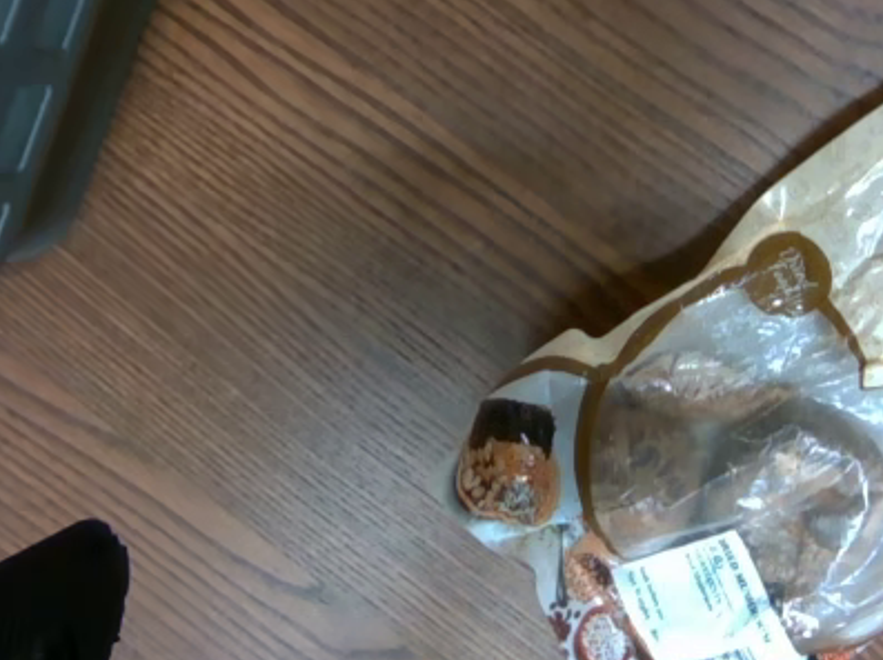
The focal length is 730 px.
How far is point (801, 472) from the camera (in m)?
0.201
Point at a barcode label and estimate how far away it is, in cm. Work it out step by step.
Position in the image: (695, 592)
Endpoints: (647, 648), (763, 590)
Size in the image = √((763 − 647)² + (648 − 590)²) = 130 px
Actual size ≈ 3.9 cm
Depth = focal length × actual size / size in the image = 730 × 3.9 / 130 = 21.9 cm
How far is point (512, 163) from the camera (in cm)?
22.6
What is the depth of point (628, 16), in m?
0.211
